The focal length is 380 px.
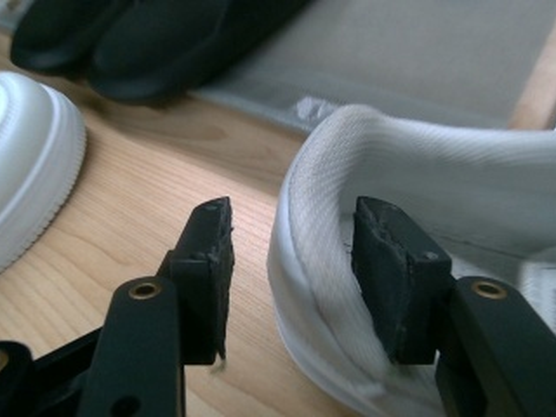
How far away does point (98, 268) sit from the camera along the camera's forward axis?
8.21 inches

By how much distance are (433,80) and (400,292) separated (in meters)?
0.179

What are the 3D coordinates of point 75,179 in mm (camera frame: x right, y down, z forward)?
(-133, -19, 242)

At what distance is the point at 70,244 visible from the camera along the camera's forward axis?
0.220m

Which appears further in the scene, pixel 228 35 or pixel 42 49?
pixel 42 49

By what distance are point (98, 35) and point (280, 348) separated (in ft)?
0.778

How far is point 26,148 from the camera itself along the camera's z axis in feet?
0.674

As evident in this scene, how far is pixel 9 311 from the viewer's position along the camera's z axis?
20.7 centimetres

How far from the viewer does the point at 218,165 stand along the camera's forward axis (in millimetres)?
223

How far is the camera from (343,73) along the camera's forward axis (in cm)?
23.3

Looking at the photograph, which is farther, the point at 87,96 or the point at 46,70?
the point at 87,96

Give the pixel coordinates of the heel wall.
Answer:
(322, 200)

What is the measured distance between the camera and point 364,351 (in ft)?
0.272

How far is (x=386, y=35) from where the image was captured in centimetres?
24.1

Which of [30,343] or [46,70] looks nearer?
[30,343]

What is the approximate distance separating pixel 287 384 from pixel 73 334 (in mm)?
116

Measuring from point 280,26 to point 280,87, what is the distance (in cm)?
5.6

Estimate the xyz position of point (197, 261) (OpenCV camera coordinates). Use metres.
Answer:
(-0.016, 0.010, 0.073)
